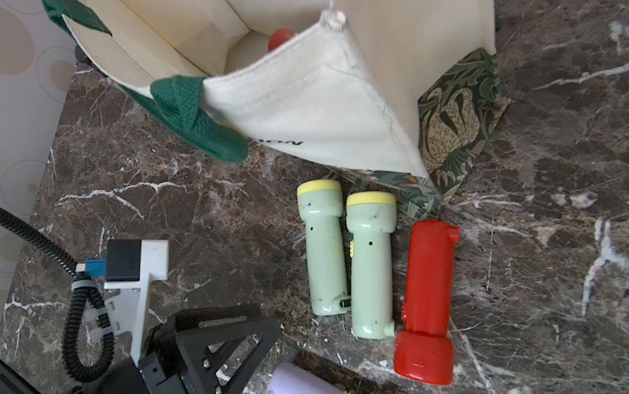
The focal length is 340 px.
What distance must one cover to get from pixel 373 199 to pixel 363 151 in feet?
0.272

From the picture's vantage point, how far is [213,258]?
0.414 meters

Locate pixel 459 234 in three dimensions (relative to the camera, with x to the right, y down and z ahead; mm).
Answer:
(128, 33, 312)

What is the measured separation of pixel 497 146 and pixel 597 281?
4.89 inches

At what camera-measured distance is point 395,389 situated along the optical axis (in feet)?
0.988

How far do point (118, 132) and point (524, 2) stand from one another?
560 mm

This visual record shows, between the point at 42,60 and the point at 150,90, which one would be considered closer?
the point at 150,90

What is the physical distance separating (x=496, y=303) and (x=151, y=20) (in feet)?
1.353

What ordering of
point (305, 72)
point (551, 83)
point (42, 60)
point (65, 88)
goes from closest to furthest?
point (305, 72)
point (551, 83)
point (42, 60)
point (65, 88)

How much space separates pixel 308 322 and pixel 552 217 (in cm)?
23.3

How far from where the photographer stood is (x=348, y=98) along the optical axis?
0.170 m

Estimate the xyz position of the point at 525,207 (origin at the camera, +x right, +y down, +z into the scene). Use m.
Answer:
(0.176, 0.009, 0.298)

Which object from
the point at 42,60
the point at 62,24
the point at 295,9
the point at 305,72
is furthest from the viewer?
the point at 42,60

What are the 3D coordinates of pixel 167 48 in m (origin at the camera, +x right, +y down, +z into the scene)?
(-0.163, -0.151, 0.378)

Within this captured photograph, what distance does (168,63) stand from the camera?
0.347m

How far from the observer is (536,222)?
292 millimetres

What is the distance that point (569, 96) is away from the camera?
0.305 metres

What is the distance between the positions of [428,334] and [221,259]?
25.0 centimetres

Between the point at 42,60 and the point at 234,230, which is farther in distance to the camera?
the point at 42,60

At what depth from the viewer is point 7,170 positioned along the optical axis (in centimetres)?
61.6

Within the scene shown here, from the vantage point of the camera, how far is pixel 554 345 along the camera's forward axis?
26.6 centimetres

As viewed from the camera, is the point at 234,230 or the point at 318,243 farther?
the point at 234,230

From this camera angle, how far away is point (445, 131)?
30.3cm
